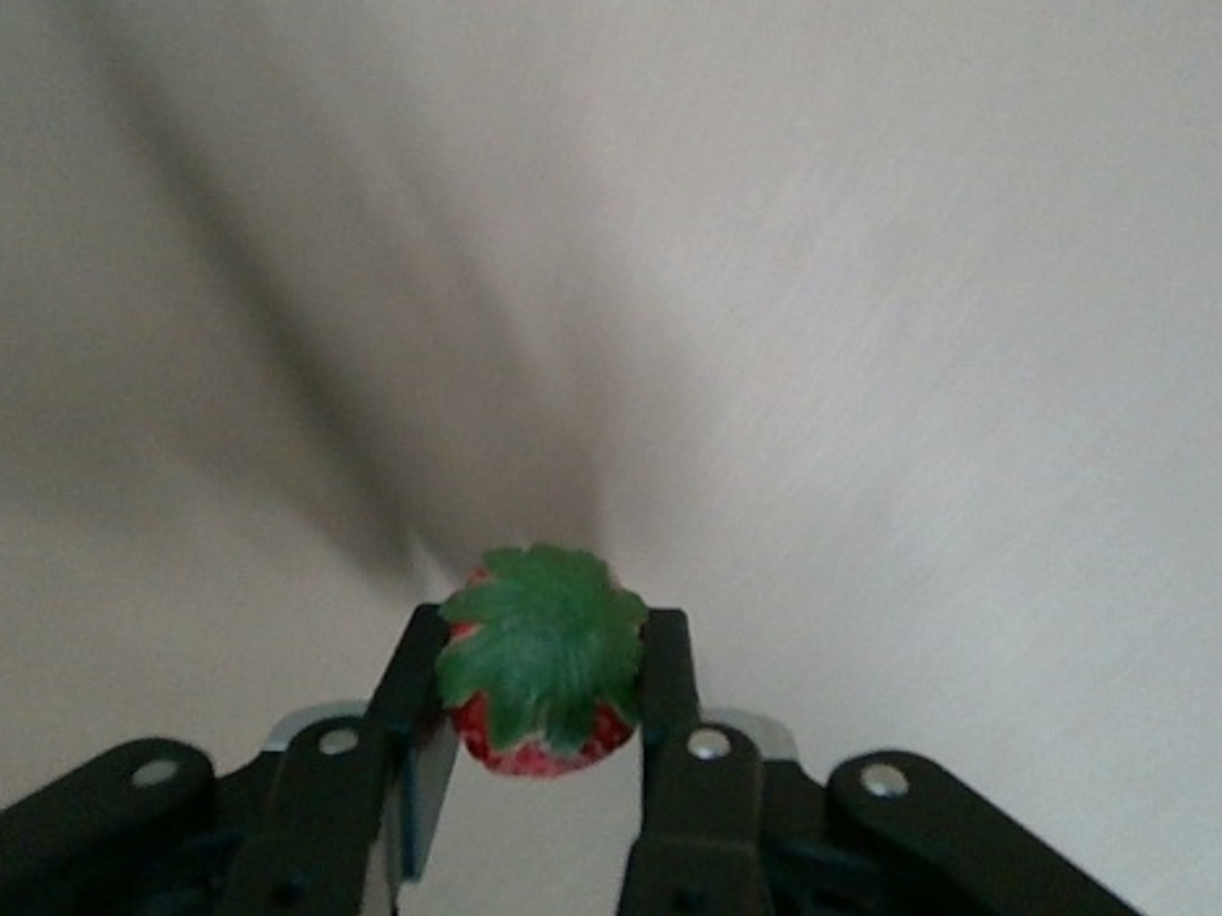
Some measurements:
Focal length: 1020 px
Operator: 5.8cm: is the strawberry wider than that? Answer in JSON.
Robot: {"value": false}
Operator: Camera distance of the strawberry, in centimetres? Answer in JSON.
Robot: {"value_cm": 13.3}
